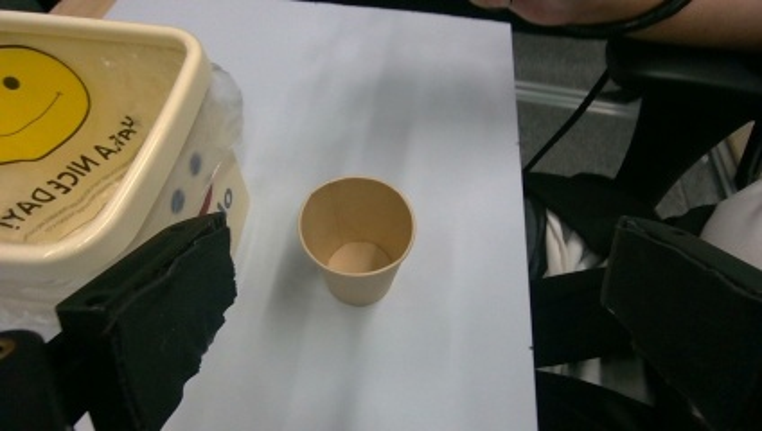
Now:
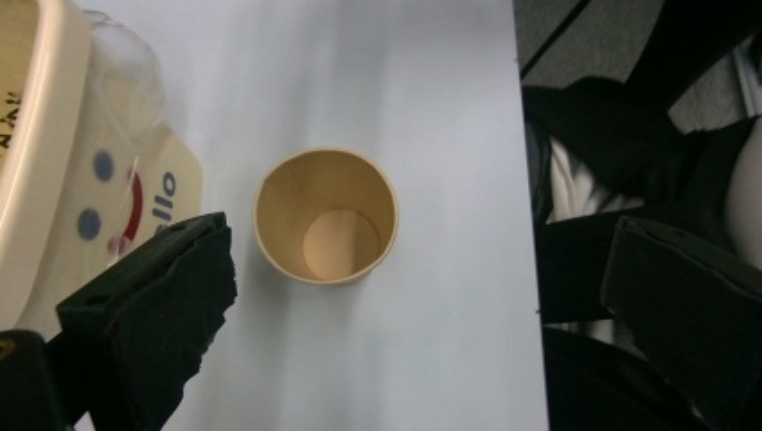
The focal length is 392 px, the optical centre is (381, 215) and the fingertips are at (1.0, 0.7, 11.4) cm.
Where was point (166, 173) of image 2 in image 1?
[228, 188]
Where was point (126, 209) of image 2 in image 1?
[201, 202]
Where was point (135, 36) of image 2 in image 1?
[234, 83]
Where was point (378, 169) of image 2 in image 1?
[402, 196]
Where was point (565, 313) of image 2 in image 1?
[557, 356]
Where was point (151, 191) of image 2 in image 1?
[217, 197]
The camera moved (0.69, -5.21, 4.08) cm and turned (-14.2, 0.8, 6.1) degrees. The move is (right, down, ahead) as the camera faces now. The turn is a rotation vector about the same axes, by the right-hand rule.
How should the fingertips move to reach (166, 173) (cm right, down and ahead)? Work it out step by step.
In image 1: (228, 188)
Lens distortion: small
Corrected for the turn = (228, 188) rotated by (14.2, -0.8, -6.1) degrees = (207, 104)
Shift in y = 104 - 173 = -69 px
Pixels from centre = 104 - 215 = -111 px
Depth = (focal length × move down - pixels from centre × move ahead) / shift = (392 × (-5.21) - (-111) × 4.08) / (-69) = (-2042.32 - (-452.88)) / (-69) = -1589.44 / (-69) = 23.0 cm
Right of the camera = (x - centre x) × depth / focal length = (166 - 381) × 23.0 / 392 = -12.6 cm
Down from the camera = (y - centre y) × depth / focal length = (173 - 215) × 23.0 / 392 = -2.5 cm
From the fingertips = (right, down, depth) - fingertips = (-12.6, -2.5, 23.0) - (1.0, 0.7, 11.4) = (-13.6, -3.2, 11.6) cm
Between the fingers? no
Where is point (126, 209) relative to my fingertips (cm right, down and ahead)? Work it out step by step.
In image 1: (201, 202)
Lens distortion: small
Corrected for the turn = (201, 202) rotated by (14.2, -0.8, -6.1) degrees = (182, 122)
Shift in y = 122 - 209 = -87 px
Pixels from centre = 122 - 215 = -93 px
Depth = (focal length × move down - pixels from centre × move ahead) / shift = (392 × (-5.21) - (-93) × 4.08) / (-87) = (-2042.32 - (-379.44)) / (-87) = -1662.88 / (-87) = 19.1 cm
Right of the camera = (x - centre x) × depth / focal length = (126 - 381) × 19.1 / 392 = -12.4 cm
Down from the camera = (y - centre y) × depth / focal length = (209 - 215) × 19.1 / 392 = -0.3 cm
From the fingertips = (right, down, depth) - fingertips = (-12.4, -0.3, 19.1) - (1.0, 0.7, 11.4) = (-13.4, -1.0, 7.7) cm
Between the fingers? no
